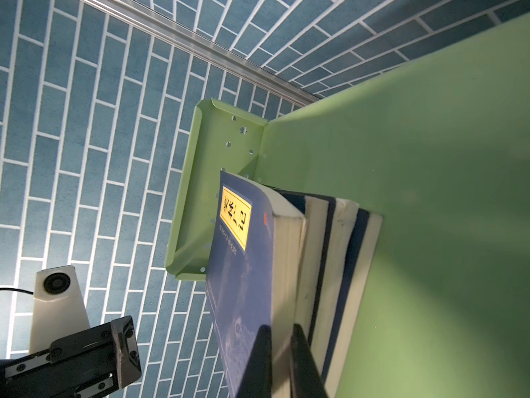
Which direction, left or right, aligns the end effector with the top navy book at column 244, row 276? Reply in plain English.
The top navy book at column 244, row 276 is positioned to the gripper's left.

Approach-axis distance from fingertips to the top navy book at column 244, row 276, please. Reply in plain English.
The axial distance from the jaws to the top navy book at column 244, row 276 is 4.4 centimeters.

